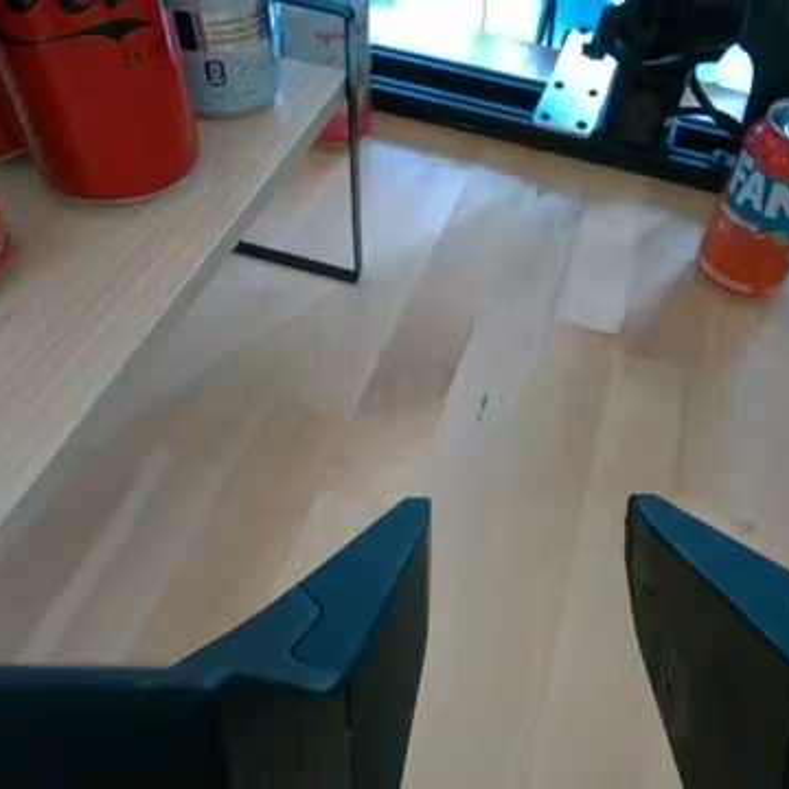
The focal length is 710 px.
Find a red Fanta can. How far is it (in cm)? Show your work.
Location: (90, 64)
Endpoints: (22, 110), (179, 66)
Span in the image = √((179 - 22)² + (110 - 66)²) = 163 px
True span ≈ 5.6 cm
Depth = focal length · true span / span in the image = 710 · 5.6 / 163 = 24.4 cm
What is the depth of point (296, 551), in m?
0.359
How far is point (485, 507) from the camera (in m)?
0.384
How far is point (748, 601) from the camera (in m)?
0.070
